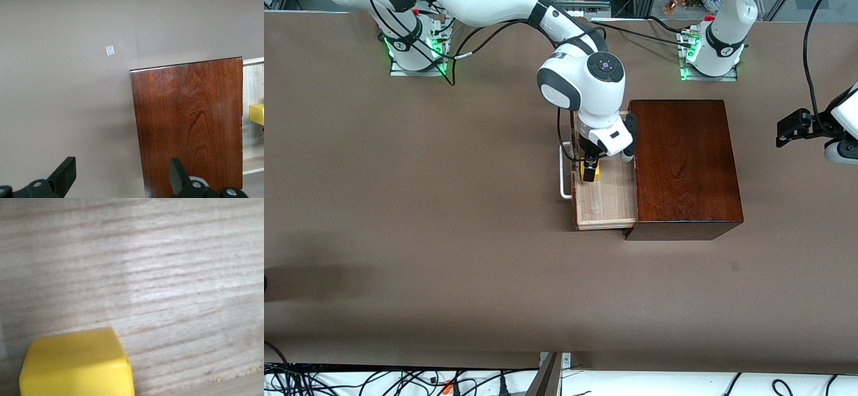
Determine whether the point at (192, 225) is positioned at a distance of less than 7.7 cm from the camera.
[A] No
[B] Yes
=> A
If I'm looking through this camera, how far away is the point at (248, 286)?
[A] 20.0 cm
[B] 125.1 cm
[C] 67.9 cm
[D] 36.9 cm
=> A
how far away is the point at (81, 254) from the camera in this shot
[A] 27.2 cm
[B] 42.9 cm
[C] 17.3 cm
[D] 67.4 cm
=> C
What's the depth of the point at (3, 335) in this frame?
[A] 11.1 cm
[B] 26.6 cm
[C] 17.2 cm
=> C
